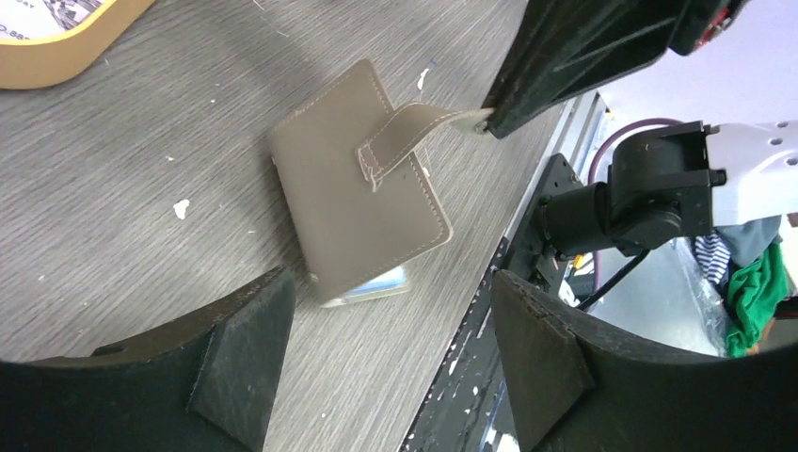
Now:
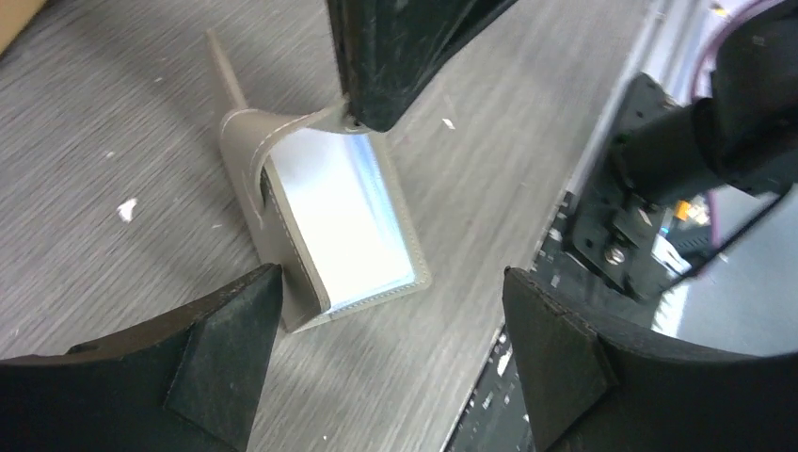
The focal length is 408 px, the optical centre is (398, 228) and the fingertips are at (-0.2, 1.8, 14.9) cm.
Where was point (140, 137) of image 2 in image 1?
[195, 148]
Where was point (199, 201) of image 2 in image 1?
[238, 208]
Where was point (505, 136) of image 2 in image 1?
[465, 187]
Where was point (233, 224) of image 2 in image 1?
[265, 231]
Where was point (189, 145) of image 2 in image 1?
[235, 160]
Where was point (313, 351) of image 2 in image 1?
[319, 342]
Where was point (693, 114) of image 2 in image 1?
[595, 192]
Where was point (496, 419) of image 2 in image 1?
[446, 410]
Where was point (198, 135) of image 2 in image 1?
[242, 151]
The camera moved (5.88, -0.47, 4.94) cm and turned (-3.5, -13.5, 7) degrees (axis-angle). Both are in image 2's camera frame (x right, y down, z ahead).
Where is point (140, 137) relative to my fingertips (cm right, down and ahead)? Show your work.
In image 1: (195, 148)
Lens distortion: small
With the camera's turn undone = (195, 148) rotated by (3.5, 13.5, -7) degrees = (294, 148)
Shift in x = 294 - 140 = 154 px
Pixels from centre = 294 - 398 = -104 px
Depth = (focal length × move right - pixels from centre × move ahead) / shift = (408 × 5.88 - (-104) × 4.94) / 154 = (2399.04 - (-513.76)) / 154 = 2912.8 / 154 = 18.9 cm
Right of the camera ≈ -12.1 cm
Down from the camera ≈ -4.3 cm
Offset = (right, down, depth) - fingertips = (-12.1, -4.3, 18.9) - (-0.2, 1.8, 14.9) = (-11.9, -6.1, 4.0) cm
Between the fingers? no
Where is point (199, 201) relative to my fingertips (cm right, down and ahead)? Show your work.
In image 1: (238, 208)
Lens distortion: small
With the camera's turn undone = (238, 208) rotated by (3.5, 13.5, -7) degrees = (338, 198)
Shift in x = 338 - 199 = 139 px
Pixels from centre = 338 - 398 = -60 px
Depth = (focal length × move right - pixels from centre × move ahead) / shift = (408 × 5.88 - (-60) × 4.94) / 139 = (2399.04 - (-296.4)) / 139 = 2695.44 / 139 = 19.4 cm
Right of the camera = (x - centre x) × depth / focal length = (199 - 398) × 19.4 / 408 = -9.5 cm
Down from the camera = (y - centre y) × depth / focal length = (201 - 228) × 19.4 / 408 = -1.3 cm
Offset = (right, down, depth) - fingertips = (-9.5, -1.3, 19.4) - (-0.2, 1.8, 14.9) = (-9.3, -3.1, 4.5) cm
Between the fingers? no
